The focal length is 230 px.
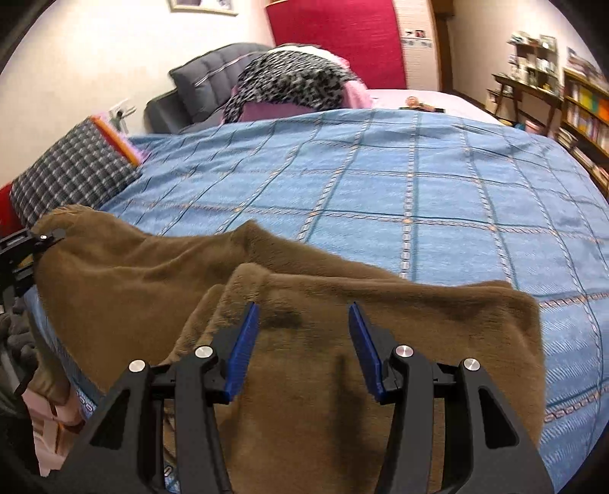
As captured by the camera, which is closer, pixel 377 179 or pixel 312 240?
pixel 312 240

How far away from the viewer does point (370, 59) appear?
7.452 feet

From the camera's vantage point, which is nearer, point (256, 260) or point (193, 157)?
point (256, 260)

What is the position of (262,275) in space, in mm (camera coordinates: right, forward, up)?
(-30, 177, -20)

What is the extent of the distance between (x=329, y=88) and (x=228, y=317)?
1.04 meters

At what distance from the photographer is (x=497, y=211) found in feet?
0.82

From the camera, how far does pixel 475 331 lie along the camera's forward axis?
0.393 feet

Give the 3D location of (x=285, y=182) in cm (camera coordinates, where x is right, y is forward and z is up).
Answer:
(-2.9, 40.7, 12.1)

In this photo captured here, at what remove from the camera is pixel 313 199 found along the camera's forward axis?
0.35 meters

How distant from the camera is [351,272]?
191 mm

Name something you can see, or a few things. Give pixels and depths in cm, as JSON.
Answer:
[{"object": "brown pants", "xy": [305, 342], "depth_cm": 14.6}, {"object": "blue bedspread", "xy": [418, 198], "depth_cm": 30.8}]

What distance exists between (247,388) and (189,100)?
153.1 cm

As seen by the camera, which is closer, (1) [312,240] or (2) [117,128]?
(1) [312,240]

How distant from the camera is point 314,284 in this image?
0.17 metres

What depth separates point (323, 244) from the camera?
27.8 centimetres

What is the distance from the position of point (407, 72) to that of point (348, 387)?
3.73 metres

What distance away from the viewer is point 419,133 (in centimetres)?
45.2

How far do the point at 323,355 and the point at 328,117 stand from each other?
608 millimetres
